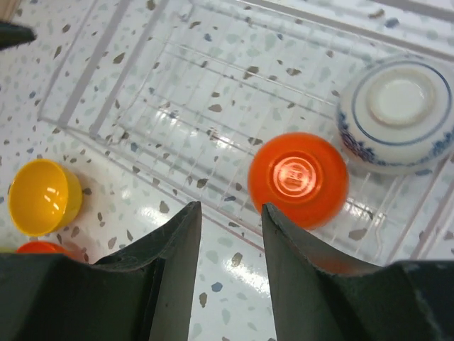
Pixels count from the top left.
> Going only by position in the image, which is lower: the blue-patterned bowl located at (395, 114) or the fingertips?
The fingertips.
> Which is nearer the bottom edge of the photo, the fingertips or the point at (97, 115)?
The fingertips.
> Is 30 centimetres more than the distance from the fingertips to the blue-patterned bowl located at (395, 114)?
Yes.
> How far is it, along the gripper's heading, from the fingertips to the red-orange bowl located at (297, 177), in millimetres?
87 millimetres.
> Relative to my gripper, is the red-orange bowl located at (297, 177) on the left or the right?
Right.
